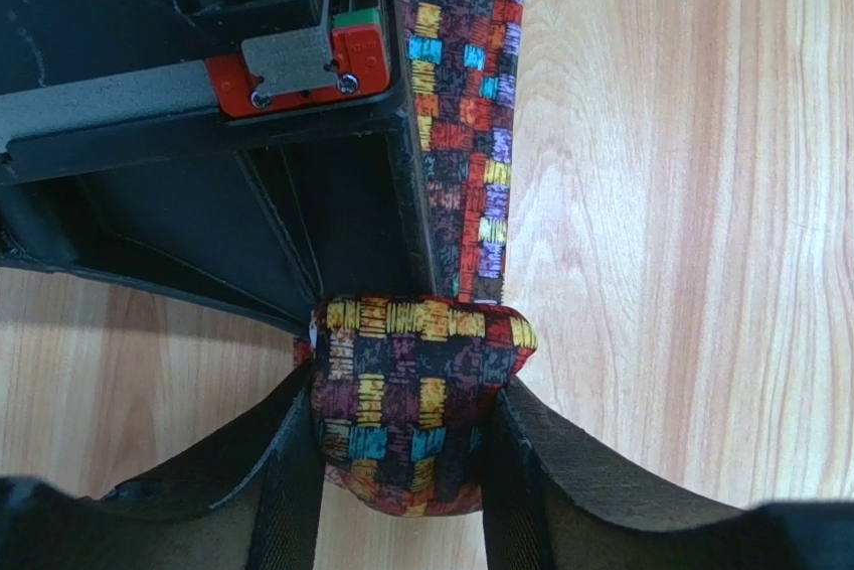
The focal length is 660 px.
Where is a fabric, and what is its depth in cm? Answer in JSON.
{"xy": [417, 358], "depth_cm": 12.1}
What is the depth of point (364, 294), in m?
0.128
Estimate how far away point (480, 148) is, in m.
0.164
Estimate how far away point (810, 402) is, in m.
0.177
